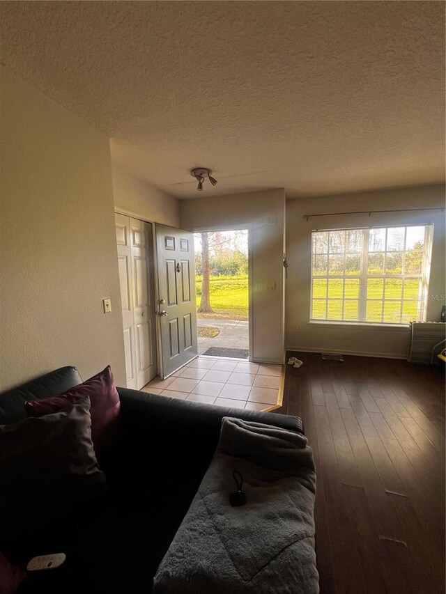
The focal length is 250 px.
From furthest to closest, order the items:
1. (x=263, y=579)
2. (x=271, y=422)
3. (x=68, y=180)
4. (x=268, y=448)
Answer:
(x=68, y=180), (x=271, y=422), (x=268, y=448), (x=263, y=579)

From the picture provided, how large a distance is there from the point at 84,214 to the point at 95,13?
103 centimetres

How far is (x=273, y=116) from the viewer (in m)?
1.72

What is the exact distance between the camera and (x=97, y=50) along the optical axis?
3.84 feet

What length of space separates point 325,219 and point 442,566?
3625 millimetres

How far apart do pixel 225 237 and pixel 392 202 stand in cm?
548

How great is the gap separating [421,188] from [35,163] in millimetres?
4326

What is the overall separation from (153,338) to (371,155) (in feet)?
10.1

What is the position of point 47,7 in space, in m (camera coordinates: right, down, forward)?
(-0.69, -1.14, 0.98)

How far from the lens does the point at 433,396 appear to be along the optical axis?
263 centimetres

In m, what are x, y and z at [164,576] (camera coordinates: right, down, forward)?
(-0.17, 0.80, 0.71)

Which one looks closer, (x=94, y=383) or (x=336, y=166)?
(x=94, y=383)

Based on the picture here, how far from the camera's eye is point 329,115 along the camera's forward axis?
1.72 meters

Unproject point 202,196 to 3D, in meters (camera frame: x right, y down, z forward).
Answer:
(-0.29, -1.43, 3.54)

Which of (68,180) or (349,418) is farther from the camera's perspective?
(349,418)

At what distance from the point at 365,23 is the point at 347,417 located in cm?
266

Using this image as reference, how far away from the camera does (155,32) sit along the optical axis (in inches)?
42.8

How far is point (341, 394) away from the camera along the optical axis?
2703 millimetres

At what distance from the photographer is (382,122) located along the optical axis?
1825mm

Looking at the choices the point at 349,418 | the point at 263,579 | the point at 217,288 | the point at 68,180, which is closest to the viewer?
the point at 263,579

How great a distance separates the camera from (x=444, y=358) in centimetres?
303

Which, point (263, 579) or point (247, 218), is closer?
point (263, 579)

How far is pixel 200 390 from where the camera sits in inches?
113
